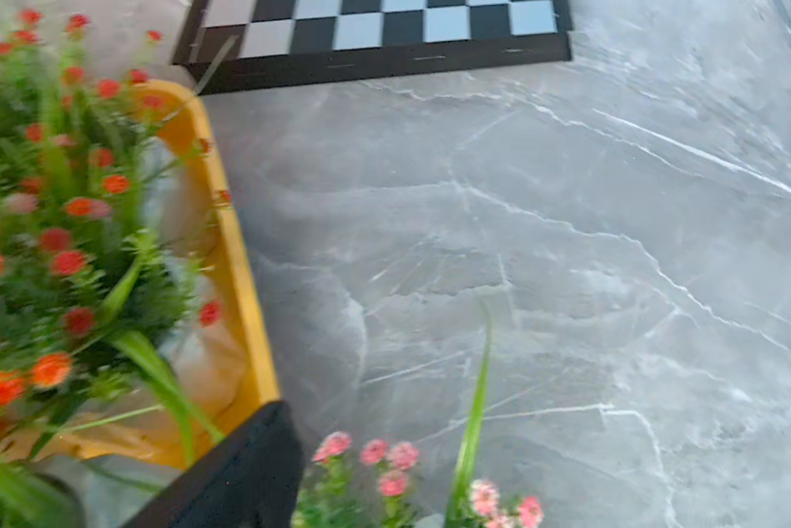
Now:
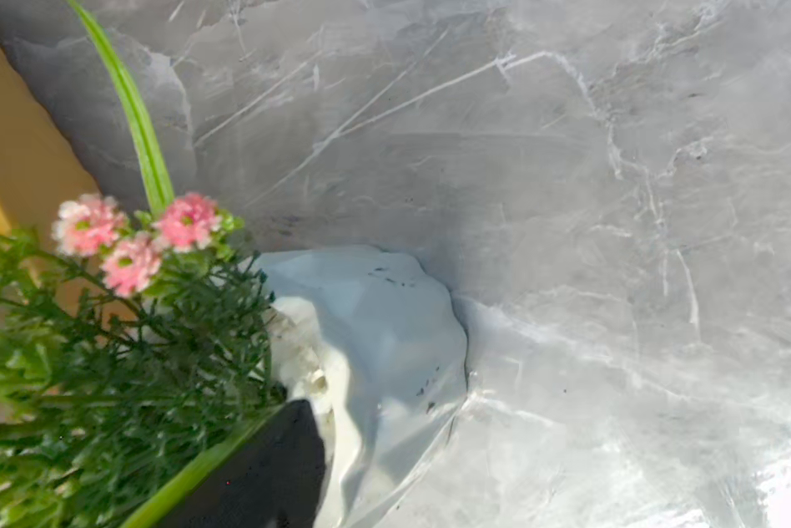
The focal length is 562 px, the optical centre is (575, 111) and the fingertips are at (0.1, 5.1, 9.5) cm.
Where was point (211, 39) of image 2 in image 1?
[397, 306]
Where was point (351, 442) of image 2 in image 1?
out of view
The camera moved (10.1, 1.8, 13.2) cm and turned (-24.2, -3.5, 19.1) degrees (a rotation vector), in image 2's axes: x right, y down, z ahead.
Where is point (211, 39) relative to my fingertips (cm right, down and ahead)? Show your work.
Match in image 1: (397, 306)
Lens distortion: small
With the camera's turn undone = (397, 306) rotated by (24.2, 3.5, -19.1) degrees = (474, 102)
Shift in x = 474 - 211 = 263 px
Pixels from centre = 474 - 575 = -101 px
Depth = (focal length * move right - pixels from centre * move ahead) / shift = (562 * 10.1 - (-101) * 13.2) / 263 = (5676.2 - (-1333.2)) / 263 = 7009.4 / 263 = 26.7 cm
Right of the camera ~ -17.3 cm
Down from the camera ~ -3.1 cm
From the fingertips = (right, down, depth) - fingertips = (-17.3, -3.1, 26.7) - (0.1, 5.1, 9.5) = (-17.4, -8.2, 17.2) cm
Between the fingers? no
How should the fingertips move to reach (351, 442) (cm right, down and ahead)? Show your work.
Match in image 1: out of view, so can't triangulate
Depth by eye ~ 14.5 cm
Right of the camera ~ -5.8 cm
Down from the camera ~ 8.0 cm
From the fingertips = (right, down, depth) - fingertips = (-5.8, 8.0, 14.5) - (0.1, 5.1, 9.5) = (-5.9, 2.9, 5.0) cm
Between the fingers? no
